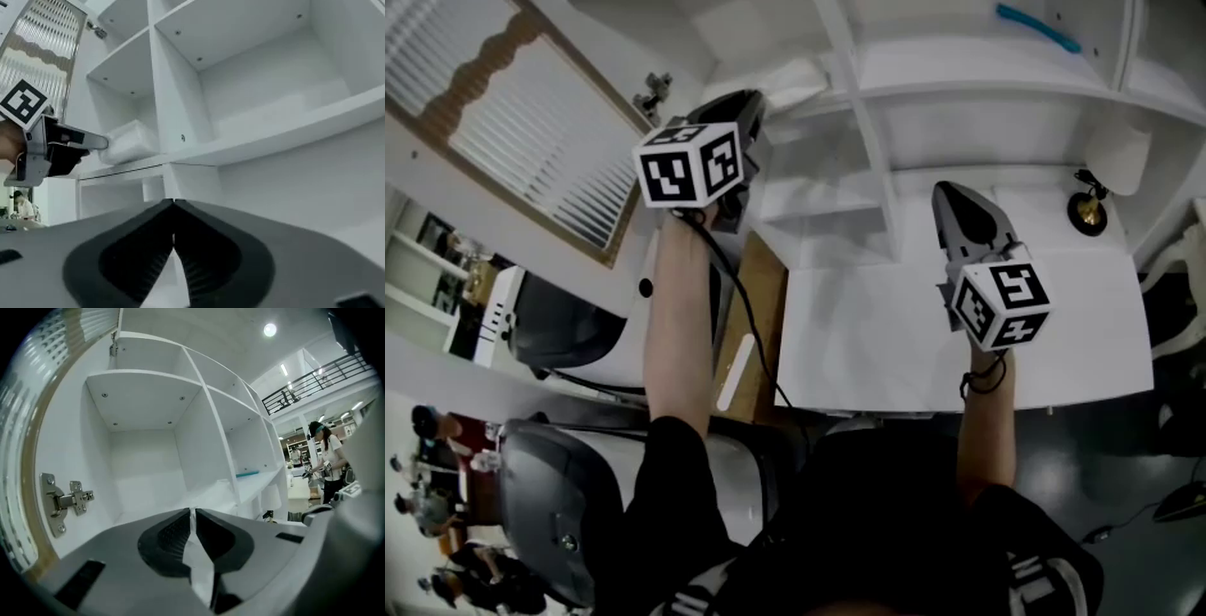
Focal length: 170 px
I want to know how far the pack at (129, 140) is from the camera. 274 mm.
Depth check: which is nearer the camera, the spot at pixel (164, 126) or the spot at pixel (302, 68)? The spot at pixel (164, 126).
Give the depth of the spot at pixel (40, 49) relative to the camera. 308 mm.
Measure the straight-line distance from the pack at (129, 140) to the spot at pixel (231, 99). 334 mm.
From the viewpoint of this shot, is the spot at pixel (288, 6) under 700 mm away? Yes.
